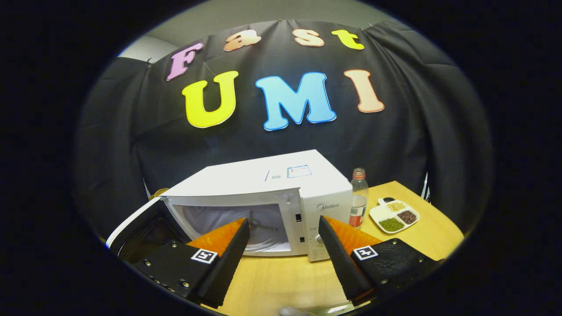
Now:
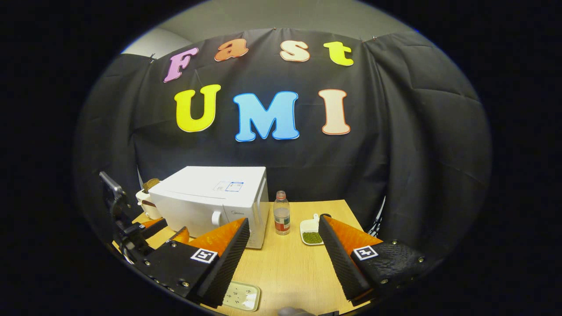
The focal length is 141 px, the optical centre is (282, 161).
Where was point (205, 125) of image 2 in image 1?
[225, 116]
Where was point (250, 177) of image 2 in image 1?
[309, 159]
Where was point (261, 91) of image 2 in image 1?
[285, 74]
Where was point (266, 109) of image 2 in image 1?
[295, 90]
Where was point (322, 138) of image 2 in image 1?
[359, 117]
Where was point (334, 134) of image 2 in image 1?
[371, 111]
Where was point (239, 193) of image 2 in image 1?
[315, 175]
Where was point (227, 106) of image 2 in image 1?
[248, 93]
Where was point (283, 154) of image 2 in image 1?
[322, 140]
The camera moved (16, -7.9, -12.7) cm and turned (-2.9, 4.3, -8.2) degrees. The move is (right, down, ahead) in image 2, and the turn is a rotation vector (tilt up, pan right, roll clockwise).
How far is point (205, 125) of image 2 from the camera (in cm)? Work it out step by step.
In image 1: (225, 116)
Lens distortion: too large to triangulate
Depth ≈ 69.8 cm
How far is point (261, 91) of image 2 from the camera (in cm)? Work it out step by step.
In image 1: (285, 74)
Lens distortion: too large to triangulate
Depth ≈ 67.3 cm
